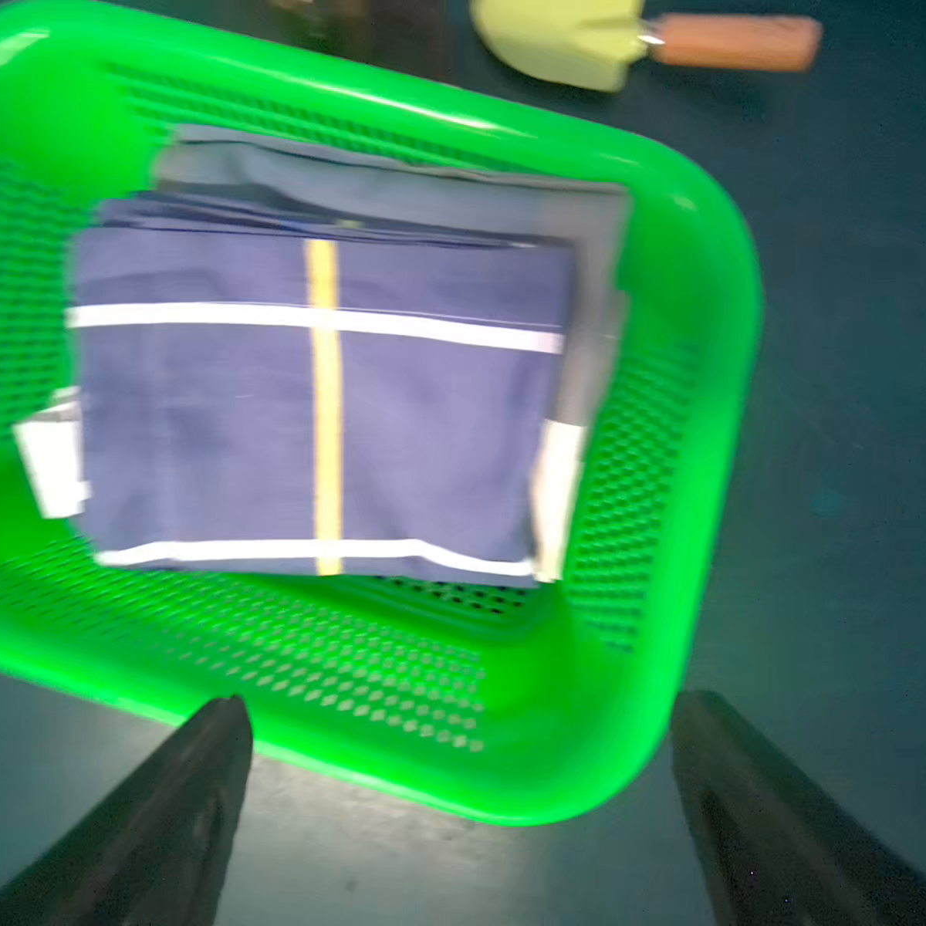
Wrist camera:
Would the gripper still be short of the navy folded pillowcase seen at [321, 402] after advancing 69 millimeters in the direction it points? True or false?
True
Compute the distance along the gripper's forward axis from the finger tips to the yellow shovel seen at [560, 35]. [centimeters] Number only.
32.7
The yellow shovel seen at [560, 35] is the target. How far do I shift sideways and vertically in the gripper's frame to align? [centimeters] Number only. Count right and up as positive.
(+6.6, +15.7)
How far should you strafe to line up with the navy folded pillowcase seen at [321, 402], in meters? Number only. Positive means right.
-0.059
